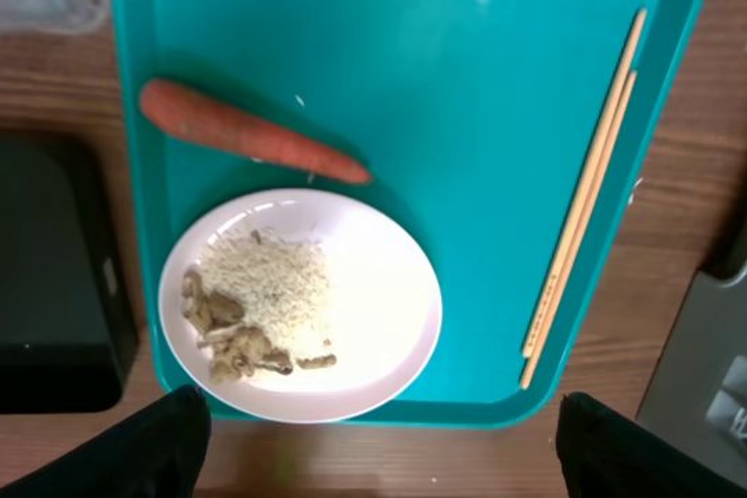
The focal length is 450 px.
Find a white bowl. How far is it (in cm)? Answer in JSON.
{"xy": [381, 275], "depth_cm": 30.6}
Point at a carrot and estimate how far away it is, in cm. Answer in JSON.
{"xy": [187, 115], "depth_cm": 23.3}
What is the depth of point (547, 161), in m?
0.287
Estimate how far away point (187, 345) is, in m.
0.311
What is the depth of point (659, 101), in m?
0.261
